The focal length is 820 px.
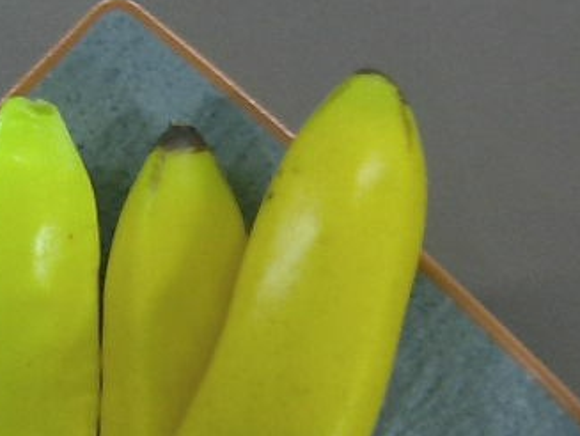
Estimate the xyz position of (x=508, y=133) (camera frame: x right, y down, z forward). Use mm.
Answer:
(69, -27, 271)

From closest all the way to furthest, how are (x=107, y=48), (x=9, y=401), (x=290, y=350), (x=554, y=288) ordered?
(x=290, y=350) < (x=9, y=401) < (x=107, y=48) < (x=554, y=288)

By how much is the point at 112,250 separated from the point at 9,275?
2.5 centimetres

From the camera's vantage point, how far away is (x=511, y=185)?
0.881 ft

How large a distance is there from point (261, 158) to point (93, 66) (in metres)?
0.05

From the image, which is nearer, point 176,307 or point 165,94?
point 176,307

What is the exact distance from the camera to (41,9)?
28.1cm

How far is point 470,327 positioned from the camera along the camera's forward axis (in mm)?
206

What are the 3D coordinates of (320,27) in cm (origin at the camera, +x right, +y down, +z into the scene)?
(1.0, -6.3, 27.7)

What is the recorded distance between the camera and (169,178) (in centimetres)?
19.3

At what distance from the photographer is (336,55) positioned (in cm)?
27.6

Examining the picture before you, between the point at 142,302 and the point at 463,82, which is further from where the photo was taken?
the point at 463,82

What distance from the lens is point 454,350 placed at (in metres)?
0.21

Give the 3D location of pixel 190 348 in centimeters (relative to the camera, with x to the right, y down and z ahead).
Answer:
(-2.3, 3.0, 18.7)

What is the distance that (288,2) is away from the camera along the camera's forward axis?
0.28 metres

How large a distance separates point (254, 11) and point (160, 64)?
0.252ft

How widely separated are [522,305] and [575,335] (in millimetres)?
18

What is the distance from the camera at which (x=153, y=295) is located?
0.19 metres

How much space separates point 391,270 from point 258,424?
0.04m

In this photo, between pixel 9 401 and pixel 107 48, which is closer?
pixel 9 401

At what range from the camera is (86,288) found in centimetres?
19.2

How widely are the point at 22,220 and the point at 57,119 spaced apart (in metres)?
0.03

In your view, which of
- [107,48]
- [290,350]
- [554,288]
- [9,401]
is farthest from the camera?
[554,288]
